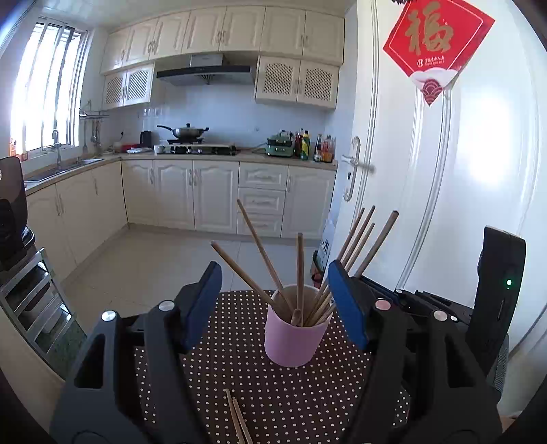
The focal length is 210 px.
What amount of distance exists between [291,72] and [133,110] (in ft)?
5.94

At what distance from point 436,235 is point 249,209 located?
1545 millimetres

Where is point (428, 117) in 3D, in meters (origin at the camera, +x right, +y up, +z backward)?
(0.359, 0.219, -0.363)

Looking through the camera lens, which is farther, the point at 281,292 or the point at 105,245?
the point at 105,245

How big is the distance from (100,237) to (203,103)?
1626mm

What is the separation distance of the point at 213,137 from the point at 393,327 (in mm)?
2226

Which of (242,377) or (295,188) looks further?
(295,188)

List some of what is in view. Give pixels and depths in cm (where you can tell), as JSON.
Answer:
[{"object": "round counter", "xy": [239, 341], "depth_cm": 28.1}, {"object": "white door", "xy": [444, 170], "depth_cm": 34.4}, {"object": "red diamond poster", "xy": [437, 37]}]

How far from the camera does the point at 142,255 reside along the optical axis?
56.81 inches

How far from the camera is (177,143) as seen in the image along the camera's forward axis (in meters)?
1.75

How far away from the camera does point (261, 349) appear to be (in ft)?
0.89

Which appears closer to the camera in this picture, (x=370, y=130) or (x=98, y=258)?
(x=370, y=130)

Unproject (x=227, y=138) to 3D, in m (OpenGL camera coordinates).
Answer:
(-0.485, 0.738, -2.042)

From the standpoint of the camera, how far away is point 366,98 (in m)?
0.61

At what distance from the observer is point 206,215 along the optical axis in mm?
1814

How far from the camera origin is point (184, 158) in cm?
162.0

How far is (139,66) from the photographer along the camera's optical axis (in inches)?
57.51

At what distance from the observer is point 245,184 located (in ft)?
5.63
